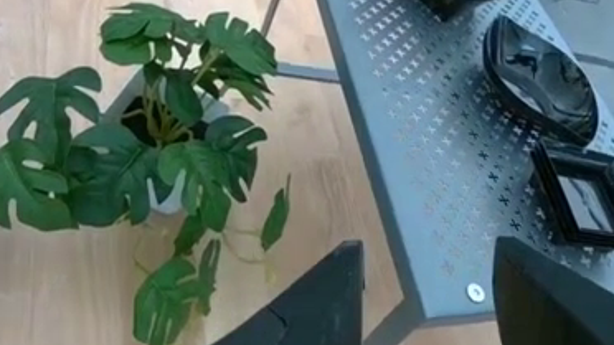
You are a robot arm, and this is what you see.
3D dist pixel (x=581, y=296) to pixel (x=38, y=124):
0.291 m
range to pixel (x=342, y=189):
0.463 m
pixel (x=533, y=185) depth from viewpoint:
0.300 m
range to pixel (x=339, y=159):
0.482 m
farther from viewpoint pixel (x=38, y=124) vs pixel (x=131, y=103):
pixel (x=131, y=103)
